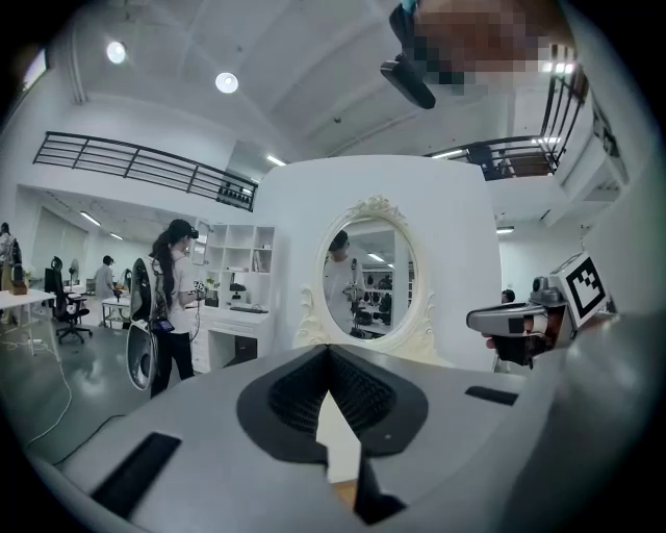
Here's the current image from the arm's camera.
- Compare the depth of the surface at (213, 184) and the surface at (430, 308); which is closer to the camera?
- The surface at (430, 308)
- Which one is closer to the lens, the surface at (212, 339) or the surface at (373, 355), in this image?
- The surface at (373, 355)
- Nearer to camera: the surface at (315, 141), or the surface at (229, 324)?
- The surface at (229, 324)
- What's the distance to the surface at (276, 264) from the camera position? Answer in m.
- 1.96 m
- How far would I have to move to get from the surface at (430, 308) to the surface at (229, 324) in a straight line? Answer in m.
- 1.77 m
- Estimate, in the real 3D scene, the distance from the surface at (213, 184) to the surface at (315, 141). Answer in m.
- 3.42 m
